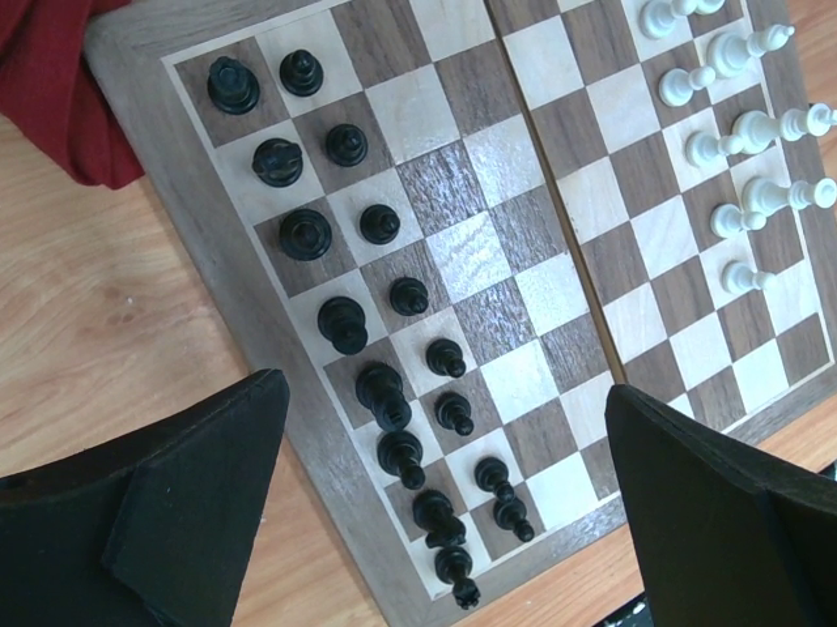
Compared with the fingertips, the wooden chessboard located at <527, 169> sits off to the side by 33 millimetres to the right.
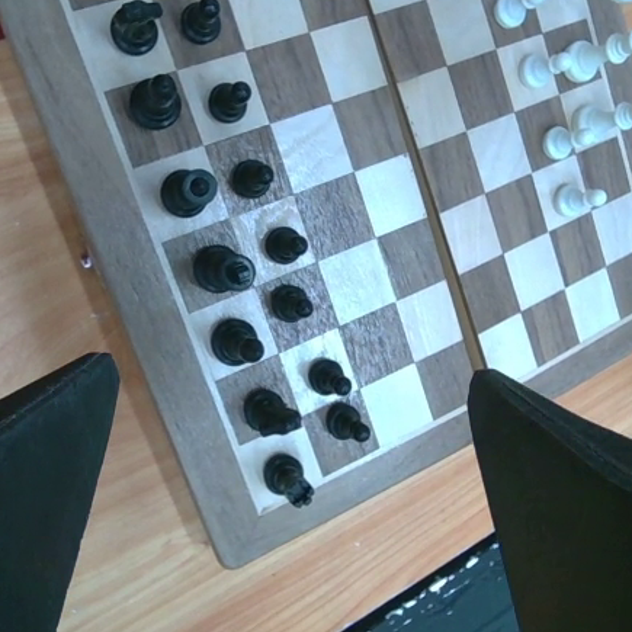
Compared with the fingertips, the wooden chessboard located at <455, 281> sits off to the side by 75 millimetres to the right.
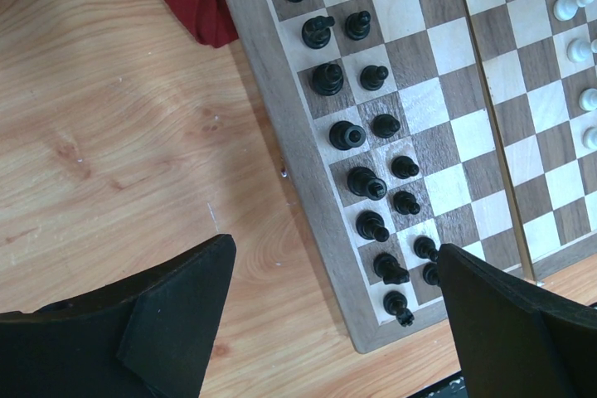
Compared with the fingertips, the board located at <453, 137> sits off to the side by 80 millimetres to the right.
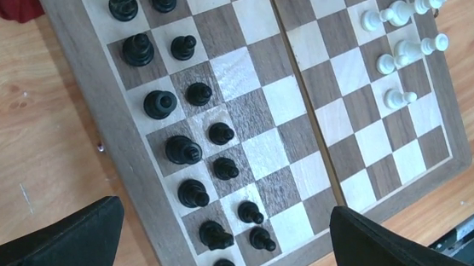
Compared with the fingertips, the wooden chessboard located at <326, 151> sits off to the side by 77 millimetres to the right.
